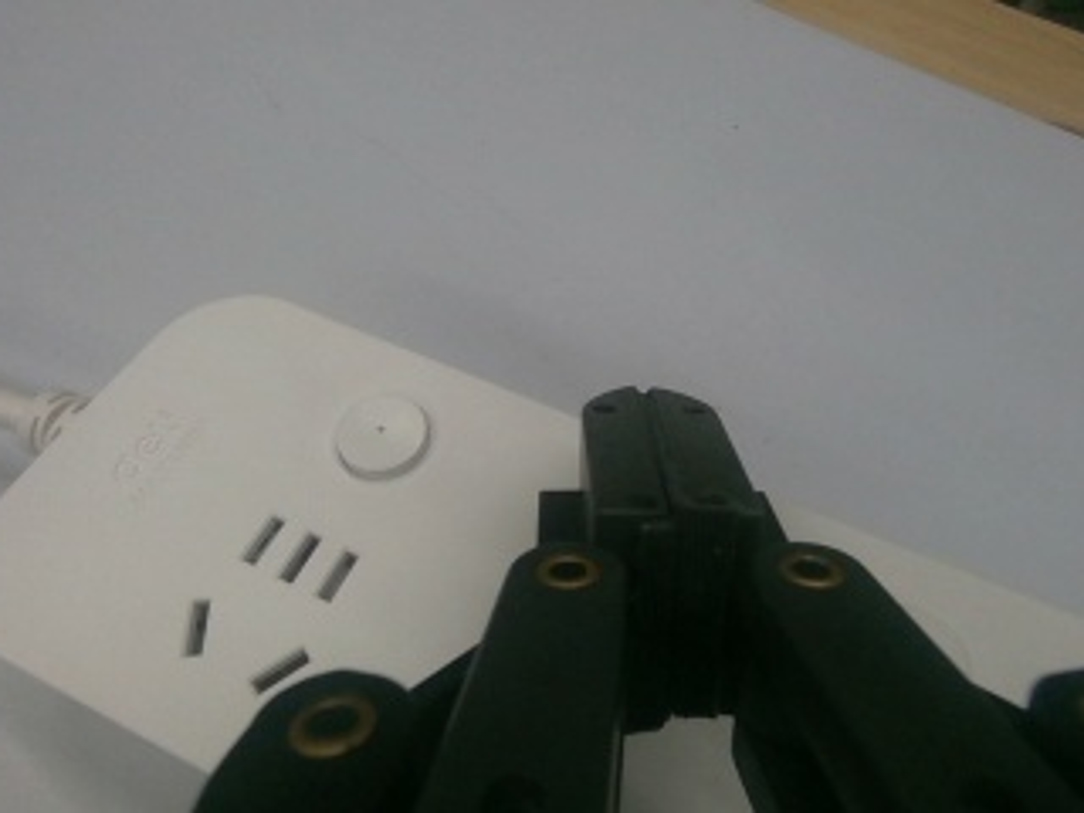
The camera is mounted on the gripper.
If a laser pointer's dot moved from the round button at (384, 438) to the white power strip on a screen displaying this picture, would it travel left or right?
left

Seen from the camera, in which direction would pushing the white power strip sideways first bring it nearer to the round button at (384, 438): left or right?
right

